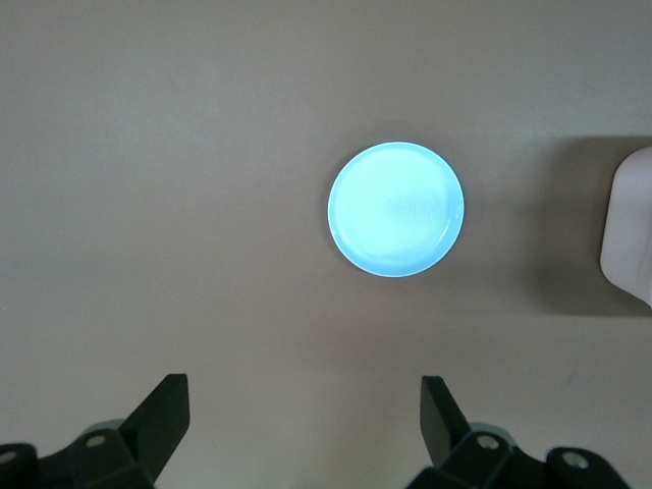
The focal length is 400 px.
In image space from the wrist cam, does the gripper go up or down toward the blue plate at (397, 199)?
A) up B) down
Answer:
A
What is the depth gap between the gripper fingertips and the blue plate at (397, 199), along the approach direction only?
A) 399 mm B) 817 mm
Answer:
A
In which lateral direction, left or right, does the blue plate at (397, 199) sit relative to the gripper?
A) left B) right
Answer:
B
